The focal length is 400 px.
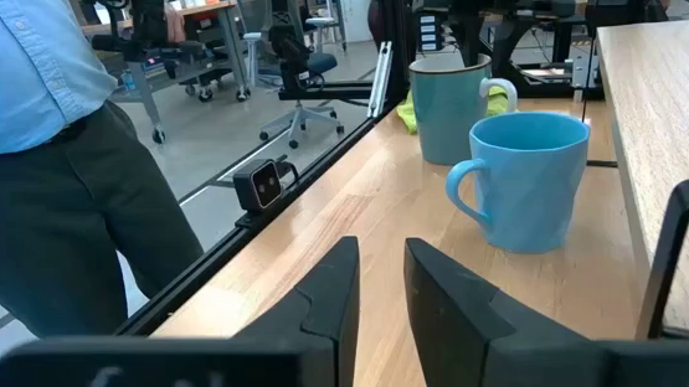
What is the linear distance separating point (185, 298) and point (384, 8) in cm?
58.9

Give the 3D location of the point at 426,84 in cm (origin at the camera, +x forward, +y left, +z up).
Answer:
(46.6, -9.5, 12.6)

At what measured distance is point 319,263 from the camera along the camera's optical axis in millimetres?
92

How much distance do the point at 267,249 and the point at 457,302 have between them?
0.342 meters

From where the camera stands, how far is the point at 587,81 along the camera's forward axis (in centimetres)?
62.1

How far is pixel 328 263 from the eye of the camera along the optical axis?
9.2cm

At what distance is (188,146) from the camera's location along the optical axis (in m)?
3.428

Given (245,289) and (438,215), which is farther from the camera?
(438,215)

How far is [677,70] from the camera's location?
24.4 cm

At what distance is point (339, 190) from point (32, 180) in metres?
0.425

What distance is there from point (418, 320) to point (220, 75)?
16.151 feet

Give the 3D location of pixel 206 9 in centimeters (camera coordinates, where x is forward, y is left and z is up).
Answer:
(358.7, 123.4, 165.1)

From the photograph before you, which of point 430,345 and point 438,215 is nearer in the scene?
point 430,345

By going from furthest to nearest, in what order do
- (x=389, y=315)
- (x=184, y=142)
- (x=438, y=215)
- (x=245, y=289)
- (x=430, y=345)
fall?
1. (x=184, y=142)
2. (x=438, y=215)
3. (x=245, y=289)
4. (x=389, y=315)
5. (x=430, y=345)

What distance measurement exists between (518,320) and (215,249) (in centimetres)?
37.7

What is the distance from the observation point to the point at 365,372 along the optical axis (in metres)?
0.254

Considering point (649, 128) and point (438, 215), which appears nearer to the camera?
point (649, 128)

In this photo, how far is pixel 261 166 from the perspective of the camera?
44.4 centimetres

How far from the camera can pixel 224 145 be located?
330.8 centimetres

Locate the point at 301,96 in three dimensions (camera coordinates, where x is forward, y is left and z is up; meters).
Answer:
(0.901, 0.097, 0.218)

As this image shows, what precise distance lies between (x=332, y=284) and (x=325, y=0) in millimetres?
6082

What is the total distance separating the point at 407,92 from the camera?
778 millimetres

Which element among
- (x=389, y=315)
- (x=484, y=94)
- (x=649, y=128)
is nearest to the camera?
(x=649, y=128)
